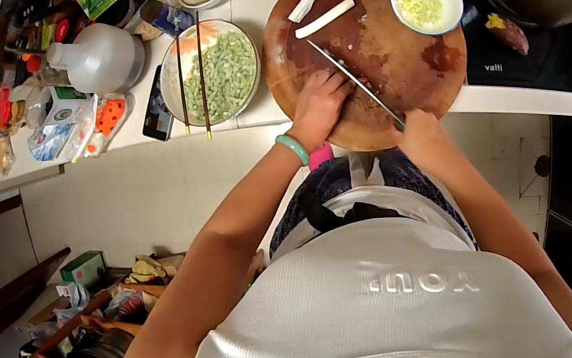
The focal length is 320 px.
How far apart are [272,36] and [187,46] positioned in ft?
0.584

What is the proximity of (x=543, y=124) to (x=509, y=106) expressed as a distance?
1088 millimetres

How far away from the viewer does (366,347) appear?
0.539ft

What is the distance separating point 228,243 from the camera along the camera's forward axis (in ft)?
1.217

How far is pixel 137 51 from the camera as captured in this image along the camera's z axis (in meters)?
0.603

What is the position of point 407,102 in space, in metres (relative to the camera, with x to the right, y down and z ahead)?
(0.209, -0.139, 0.517)

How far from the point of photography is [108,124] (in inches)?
25.94

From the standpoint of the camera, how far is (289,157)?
0.476 m

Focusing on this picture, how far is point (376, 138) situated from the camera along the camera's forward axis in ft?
1.723

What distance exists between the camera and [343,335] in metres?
0.174

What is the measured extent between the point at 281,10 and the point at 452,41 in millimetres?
317

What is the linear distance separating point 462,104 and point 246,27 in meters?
0.475

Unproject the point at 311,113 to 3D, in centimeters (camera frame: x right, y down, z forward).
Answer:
(3.8, -10.1, 48.4)

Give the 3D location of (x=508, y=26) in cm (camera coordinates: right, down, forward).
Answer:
(40.1, -30.2, 43.5)

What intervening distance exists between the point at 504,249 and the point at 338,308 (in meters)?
0.257

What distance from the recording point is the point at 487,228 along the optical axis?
33.1 cm

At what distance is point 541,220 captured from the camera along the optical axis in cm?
127.9

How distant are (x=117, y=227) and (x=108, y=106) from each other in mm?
1243
